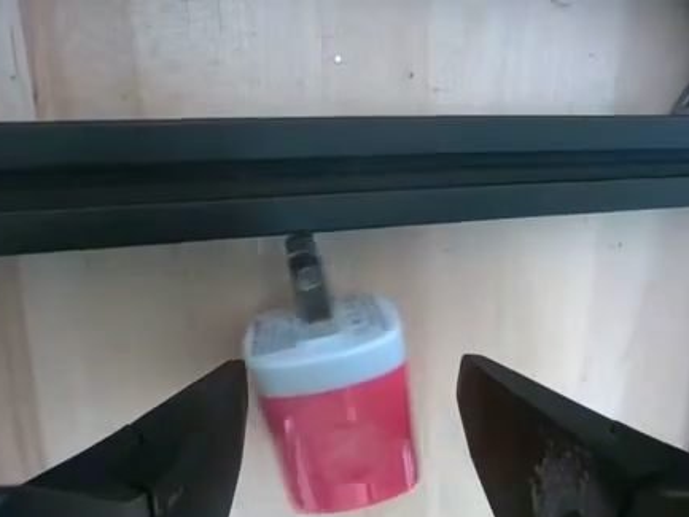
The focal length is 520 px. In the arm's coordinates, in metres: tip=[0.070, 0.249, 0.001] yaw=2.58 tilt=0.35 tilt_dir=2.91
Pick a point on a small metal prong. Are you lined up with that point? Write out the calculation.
Small metal prong: pixel (309, 282)
Going straight down, the gripper lands at: (359, 381)
Gap right in the image ≈ -0.011 m
Gap up in the image ≈ 0.023 m
Image right, in the arm's axes = (cos(yaw), sin(yaw)) = (cos(2.58), sin(2.58)) = (-0.846, 0.533)
Image up, in the arm's axes = (-sin(yaw), cos(yaw)) = (-0.533, -0.846)
Move = gap right · image right + gap up · image up = -0.011 · (-0.846, 0.533) + 0.023 · (-0.533, -0.846) = (-0.003, -0.025) m
New position = tip + move = (0.070, 0.249) + (-0.003, -0.025) = (0.067, 0.224) m
Length of the move = √((-0.003)² + (-0.025)²) = 0.025 m
Lined up (within 0.02 m)? 0.025 ≥ 0.02, so no
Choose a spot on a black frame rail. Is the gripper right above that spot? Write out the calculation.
Black frame rail: pixel (309, 167)
Going straight down, the gripper lands at: (359, 381)
Gap right in the image ≈ -0.011 m
Gap up in the image ≈ 0.044 m
Image right, in the arm's axes = (cos(yaw), sin(yaw)) = (cos(2.58), sin(2.58)) = (-0.846, 0.533)
Image up, in the arm's axes = (-sin(yaw), cos(yaw)) = (-0.533, -0.846)
Move = gap right · image right + gap up · image up = -0.011 · (-0.846, 0.533) + 0.044 · (-0.533, -0.846) = (-0.014, -0.043) m
New position = tip + move = (0.070, 0.249) + (-0.014, -0.043) = (0.056, 0.206) m
Length of the move = √((-0.014)² + (-0.043)²) = 0.045 m
Lined up (within 0.02 m)? 0.045 ≥ 0.02, so no
